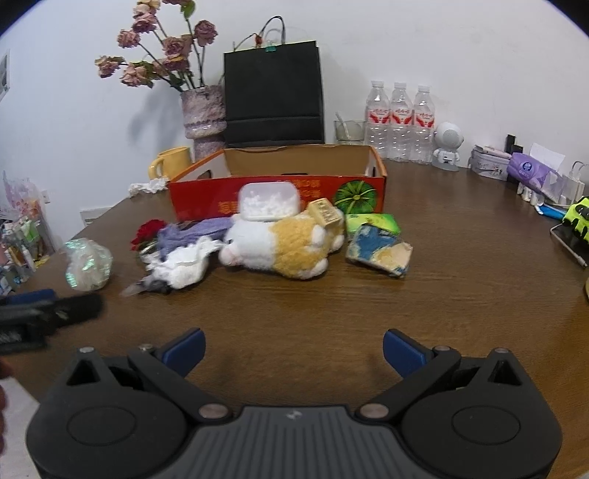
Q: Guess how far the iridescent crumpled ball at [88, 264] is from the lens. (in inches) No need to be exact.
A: Around 11 in
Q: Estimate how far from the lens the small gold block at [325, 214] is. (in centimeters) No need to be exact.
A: Around 28 cm
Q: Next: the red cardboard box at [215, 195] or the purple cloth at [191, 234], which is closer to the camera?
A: The purple cloth
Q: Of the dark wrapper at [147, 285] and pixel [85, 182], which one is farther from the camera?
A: Pixel [85, 182]
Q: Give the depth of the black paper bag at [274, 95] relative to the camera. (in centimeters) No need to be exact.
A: Around 59 cm
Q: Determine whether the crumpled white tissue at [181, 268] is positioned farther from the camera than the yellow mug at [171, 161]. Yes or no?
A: No
